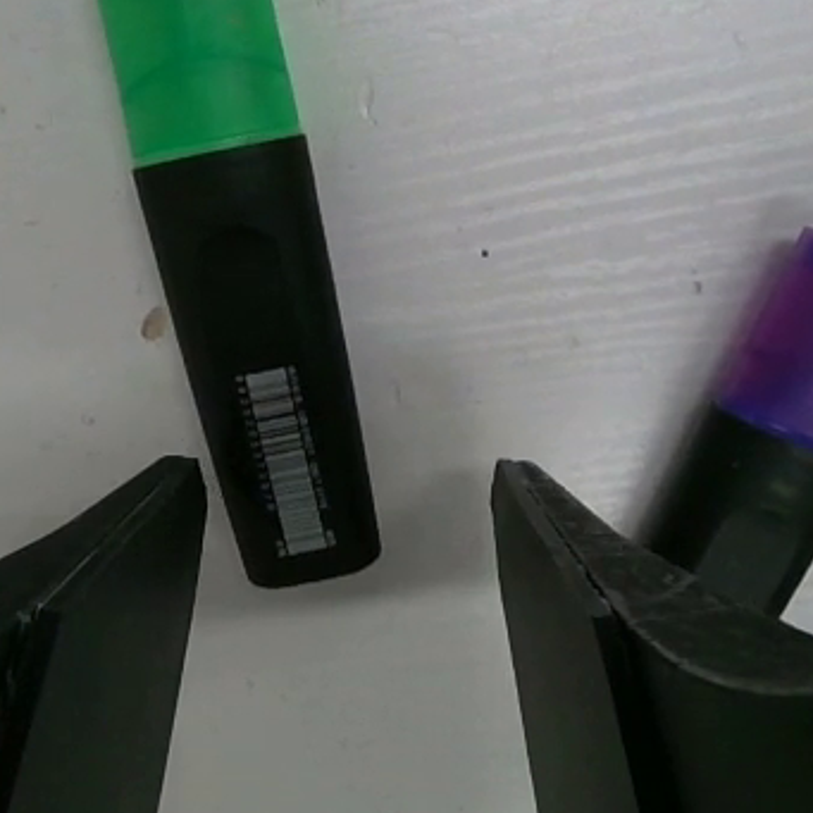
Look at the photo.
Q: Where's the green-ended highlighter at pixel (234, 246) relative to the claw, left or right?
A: Confirmed: left.
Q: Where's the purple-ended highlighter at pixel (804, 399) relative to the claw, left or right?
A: Confirmed: right.
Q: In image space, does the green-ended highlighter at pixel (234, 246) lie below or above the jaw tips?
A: In the shot, the green-ended highlighter at pixel (234, 246) is above the jaw tips.
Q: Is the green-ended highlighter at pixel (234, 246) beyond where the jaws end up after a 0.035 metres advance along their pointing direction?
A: No
